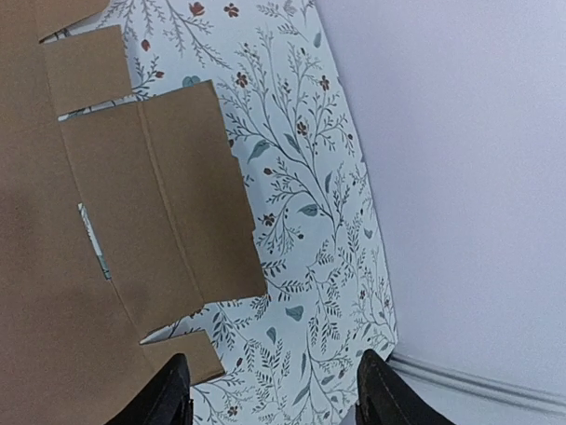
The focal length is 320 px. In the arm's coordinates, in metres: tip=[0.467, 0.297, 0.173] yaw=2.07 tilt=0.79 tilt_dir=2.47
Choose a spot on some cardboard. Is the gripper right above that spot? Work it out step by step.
Cardboard: pixel (60, 362)
Where the gripper would land: (115, 253)
Error right in the picture ≈ -0.064 m
Error up in the picture ≈ -0.076 m
Picture right, in the arm's axes = (cos(yaw), sin(yaw)) = (cos(2.07), sin(2.07)) = (-0.479, 0.878)
Picture up, in the arm's axes = (-sin(yaw), cos(yaw)) = (-0.878, -0.479)
Move = error right * picture right + error up * picture up = -0.064 * (-0.479, 0.878) + (-0.076) * (-0.878, -0.479) = (0.097, -0.020) m
Target = tip + move = (0.467, 0.297) + (0.097, -0.020) = (0.564, 0.277) m
Length of the move = sqrt(0.097^2 + (-0.020)^2) = 0.099 m
Lined up (within 0.02 m)? 0.099 >= 0.02, so no
